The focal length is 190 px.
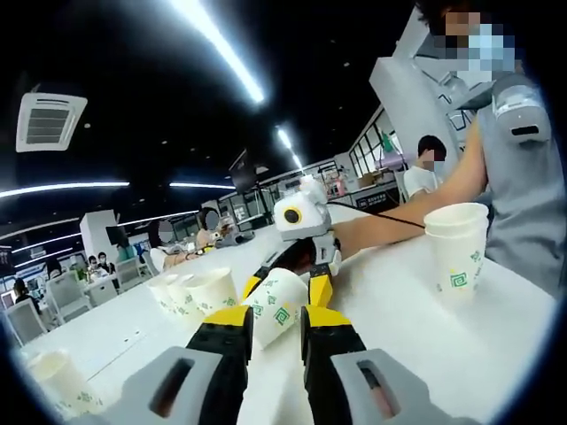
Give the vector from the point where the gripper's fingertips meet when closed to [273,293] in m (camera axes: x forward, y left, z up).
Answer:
(0.064, 0.006, -0.025)

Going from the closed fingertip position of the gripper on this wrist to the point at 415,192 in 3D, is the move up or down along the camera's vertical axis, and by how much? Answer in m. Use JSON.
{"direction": "up", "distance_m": 0.265}

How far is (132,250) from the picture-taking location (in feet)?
9.36

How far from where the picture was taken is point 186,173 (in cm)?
451.0

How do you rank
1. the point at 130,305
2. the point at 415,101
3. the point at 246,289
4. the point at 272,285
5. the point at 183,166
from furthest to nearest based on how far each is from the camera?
the point at 183,166 > the point at 415,101 > the point at 130,305 > the point at 246,289 > the point at 272,285

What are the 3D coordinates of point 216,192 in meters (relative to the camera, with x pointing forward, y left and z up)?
(5.883, 2.149, 0.963)

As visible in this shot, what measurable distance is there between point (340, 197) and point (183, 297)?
3.00 meters

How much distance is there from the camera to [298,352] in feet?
0.49

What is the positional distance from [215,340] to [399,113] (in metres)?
3.22

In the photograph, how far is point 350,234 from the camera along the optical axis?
32.2cm

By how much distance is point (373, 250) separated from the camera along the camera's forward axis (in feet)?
1.14

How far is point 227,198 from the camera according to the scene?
582.5 centimetres

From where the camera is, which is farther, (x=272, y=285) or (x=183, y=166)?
(x=183, y=166)

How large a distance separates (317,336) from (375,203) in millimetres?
3074

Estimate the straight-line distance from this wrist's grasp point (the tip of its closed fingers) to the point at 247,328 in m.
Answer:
0.04

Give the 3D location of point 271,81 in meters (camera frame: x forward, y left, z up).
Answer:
(2.250, 0.155, 2.127)

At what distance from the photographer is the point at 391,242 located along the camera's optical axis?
0.33m

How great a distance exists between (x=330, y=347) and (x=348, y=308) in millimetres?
151

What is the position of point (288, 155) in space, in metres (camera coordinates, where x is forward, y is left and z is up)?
(5.608, -0.203, 2.072)

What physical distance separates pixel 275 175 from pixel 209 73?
13.548 feet

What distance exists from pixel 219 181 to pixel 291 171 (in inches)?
91.39

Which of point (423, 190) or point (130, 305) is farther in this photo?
point (423, 190)

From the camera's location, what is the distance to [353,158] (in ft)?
18.60

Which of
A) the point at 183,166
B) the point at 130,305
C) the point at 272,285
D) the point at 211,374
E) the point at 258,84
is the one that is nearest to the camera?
the point at 211,374

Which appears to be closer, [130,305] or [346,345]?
[346,345]

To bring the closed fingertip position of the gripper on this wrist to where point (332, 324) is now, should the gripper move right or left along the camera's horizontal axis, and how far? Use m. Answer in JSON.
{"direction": "right", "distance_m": 0.029}

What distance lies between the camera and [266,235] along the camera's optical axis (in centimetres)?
116.4
